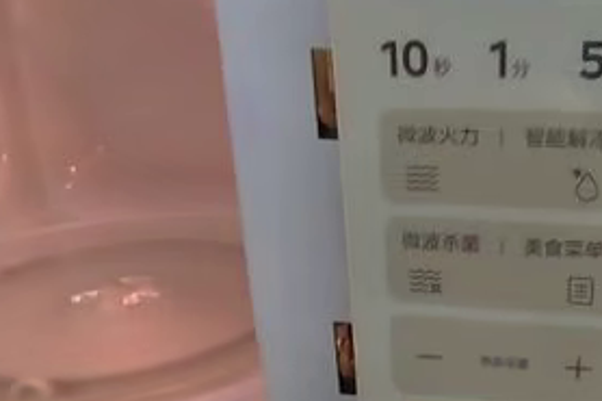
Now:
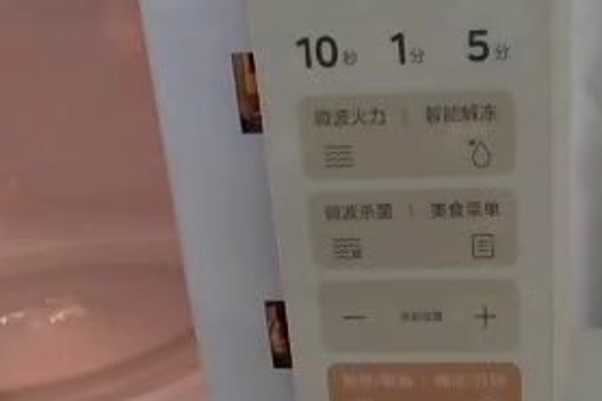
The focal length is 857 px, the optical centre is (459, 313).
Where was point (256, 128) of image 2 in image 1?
[333, 135]
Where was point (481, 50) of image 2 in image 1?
[597, 66]
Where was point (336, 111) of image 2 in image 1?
[422, 127]
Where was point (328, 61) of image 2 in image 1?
[416, 70]
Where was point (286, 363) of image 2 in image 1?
[352, 389]
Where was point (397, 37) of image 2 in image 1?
[498, 46]
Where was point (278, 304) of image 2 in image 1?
[346, 326]
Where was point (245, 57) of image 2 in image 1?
[326, 53]
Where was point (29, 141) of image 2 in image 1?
[119, 109]
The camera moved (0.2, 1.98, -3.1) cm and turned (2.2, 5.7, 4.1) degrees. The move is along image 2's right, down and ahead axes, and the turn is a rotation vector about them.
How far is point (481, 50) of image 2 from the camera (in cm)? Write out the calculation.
Match in image 1: (597, 66)
Lens distortion: small
With the camera's turn undone = (597, 66) rotated by (-2.2, -5.7, -4.1) degrees = (493, 98)
Parallax in y = 98 - 50 = 48 px
Pixels from centre = 98 - 313 = -215 px
Depth = (focal length × move down - pixels from centre × move ahead) / parallax = (857 × 1.98 - (-215) × (-3.1)) / 48 = (1696.86 - 666.5) / 48 = 1030.36 / 48 = 21.5 cm
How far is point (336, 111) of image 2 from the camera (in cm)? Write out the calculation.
Match in image 1: (422, 127)
Lens distortion: small
With the camera's turn undone = (422, 127) rotated by (-2.2, -5.7, -4.1) degrees = (324, 166)
Parallax in y = 166 - 111 = 55 px
Pixels from centre = 166 - 313 = -147 px
Depth = (focal length × move down - pixels from centre × move ahead) / parallax = (857 × 1.98 - (-147) × (-3.1)) / 55 = (1696.86 - 455.7) / 55 = 1241.16 / 55 = 22.6 cm
